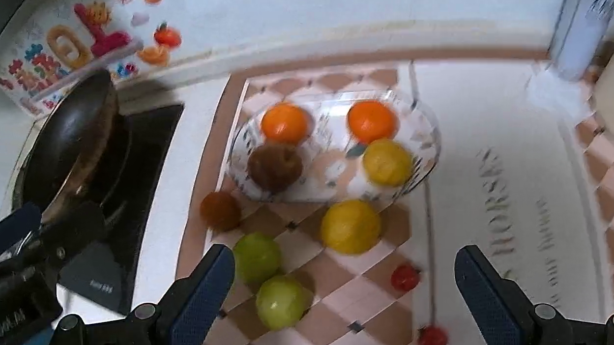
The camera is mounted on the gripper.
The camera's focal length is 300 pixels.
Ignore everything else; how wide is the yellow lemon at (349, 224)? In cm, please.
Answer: approx. 6.2 cm
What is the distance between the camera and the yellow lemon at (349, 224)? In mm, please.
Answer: approx. 297 mm
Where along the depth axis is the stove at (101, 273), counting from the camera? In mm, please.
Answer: approx. 369 mm
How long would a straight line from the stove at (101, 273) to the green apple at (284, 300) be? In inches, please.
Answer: approx. 14.5 in
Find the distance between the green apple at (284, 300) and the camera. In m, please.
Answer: approx. 0.281 m
